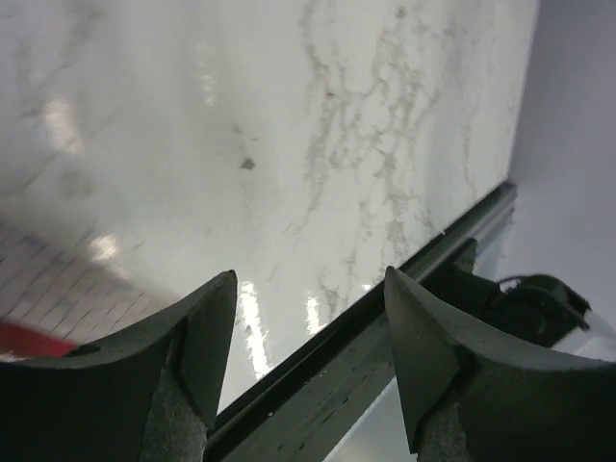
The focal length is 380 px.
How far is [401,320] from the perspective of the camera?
0.394 feet

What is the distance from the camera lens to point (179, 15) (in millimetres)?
157

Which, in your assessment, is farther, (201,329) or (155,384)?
(201,329)

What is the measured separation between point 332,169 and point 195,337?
0.602 ft

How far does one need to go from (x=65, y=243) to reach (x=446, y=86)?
13.32 inches

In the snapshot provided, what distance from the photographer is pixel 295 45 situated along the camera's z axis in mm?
208

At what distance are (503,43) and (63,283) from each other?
0.501 m

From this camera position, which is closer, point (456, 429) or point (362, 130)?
point (456, 429)

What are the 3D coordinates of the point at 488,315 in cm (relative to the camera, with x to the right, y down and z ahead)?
(19.2, 9.1, 41.2)

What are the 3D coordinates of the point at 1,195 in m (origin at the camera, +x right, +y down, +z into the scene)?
(-0.108, -0.013, 0.129)

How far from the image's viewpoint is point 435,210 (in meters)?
0.420

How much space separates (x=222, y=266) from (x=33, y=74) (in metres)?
0.121

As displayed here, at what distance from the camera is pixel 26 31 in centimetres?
12.3

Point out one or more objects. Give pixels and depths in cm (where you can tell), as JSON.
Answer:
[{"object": "book", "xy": [43, 294], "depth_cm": 14.0}, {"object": "black rail", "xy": [385, 327]}]

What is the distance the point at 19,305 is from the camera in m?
0.135

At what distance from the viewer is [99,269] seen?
0.161 metres

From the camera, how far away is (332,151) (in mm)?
257
